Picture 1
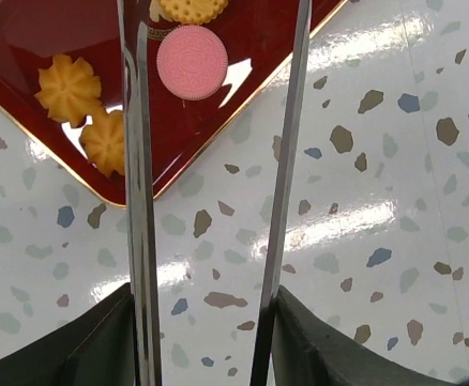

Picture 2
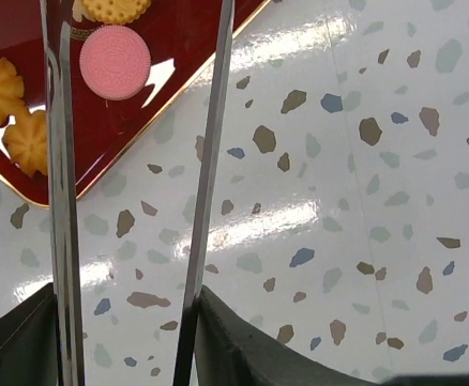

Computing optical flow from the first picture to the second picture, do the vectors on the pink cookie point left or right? left
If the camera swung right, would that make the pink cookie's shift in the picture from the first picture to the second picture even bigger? yes
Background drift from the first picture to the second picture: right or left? left
